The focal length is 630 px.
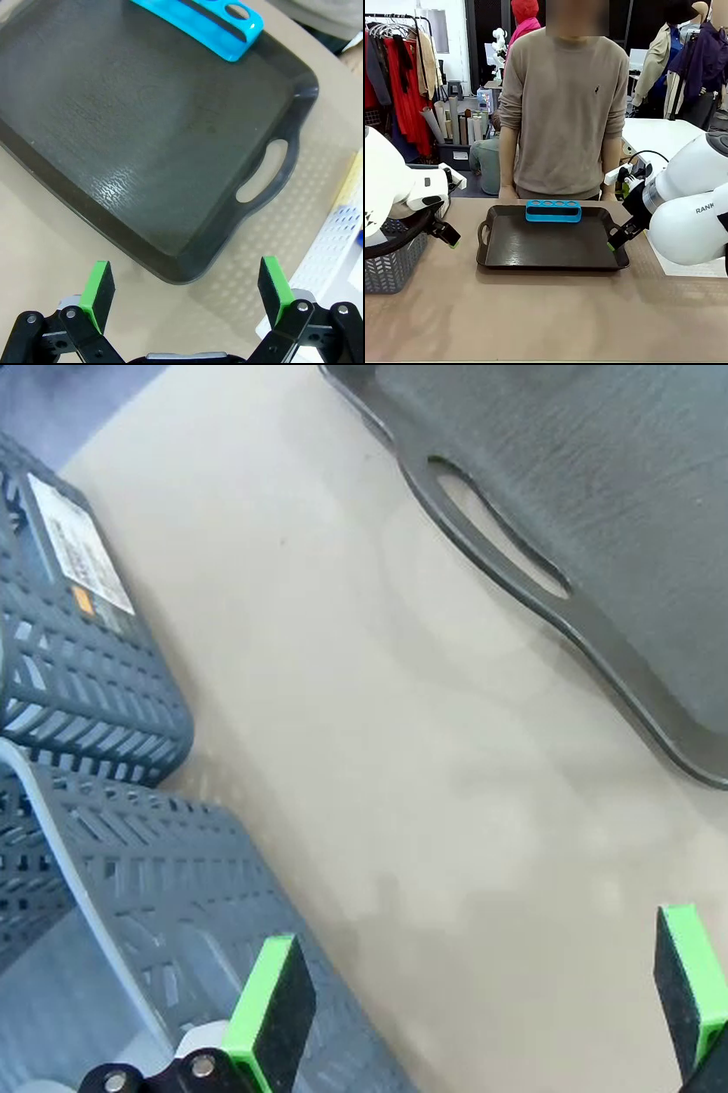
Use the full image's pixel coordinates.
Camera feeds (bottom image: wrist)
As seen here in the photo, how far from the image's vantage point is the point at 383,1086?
211mm

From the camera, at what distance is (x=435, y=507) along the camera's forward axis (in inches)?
8.87

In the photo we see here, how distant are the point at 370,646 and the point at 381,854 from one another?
8.7 cm

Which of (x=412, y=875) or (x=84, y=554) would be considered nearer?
(x=412, y=875)

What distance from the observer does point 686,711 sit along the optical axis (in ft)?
0.717

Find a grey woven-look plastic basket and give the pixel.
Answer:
[88,666]

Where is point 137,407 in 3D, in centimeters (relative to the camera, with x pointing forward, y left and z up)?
(34.1, 14.3, 19.8)

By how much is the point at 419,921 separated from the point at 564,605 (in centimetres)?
13.5

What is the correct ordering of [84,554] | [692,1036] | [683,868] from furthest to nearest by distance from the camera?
[84,554]
[683,868]
[692,1036]

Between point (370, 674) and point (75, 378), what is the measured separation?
2.175m

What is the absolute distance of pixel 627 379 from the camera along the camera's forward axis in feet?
0.802

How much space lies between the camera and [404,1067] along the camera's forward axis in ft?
0.777

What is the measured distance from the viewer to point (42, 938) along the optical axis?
0.296m

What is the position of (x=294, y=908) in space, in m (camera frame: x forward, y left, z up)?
(0.259, 0.030, -0.075)

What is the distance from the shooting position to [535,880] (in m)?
0.233

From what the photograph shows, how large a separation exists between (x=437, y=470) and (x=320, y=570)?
2.70 inches

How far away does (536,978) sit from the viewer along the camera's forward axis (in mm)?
227

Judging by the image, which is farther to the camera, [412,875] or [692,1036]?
[412,875]
